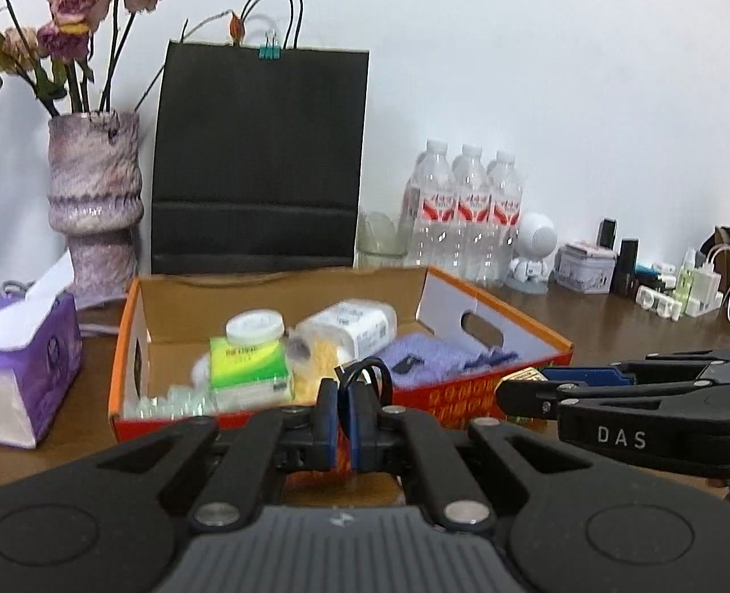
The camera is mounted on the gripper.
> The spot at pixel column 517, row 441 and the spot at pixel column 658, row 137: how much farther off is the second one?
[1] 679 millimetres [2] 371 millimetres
1
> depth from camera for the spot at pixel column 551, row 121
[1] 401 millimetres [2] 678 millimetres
2
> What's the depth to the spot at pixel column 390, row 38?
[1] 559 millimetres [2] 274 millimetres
1
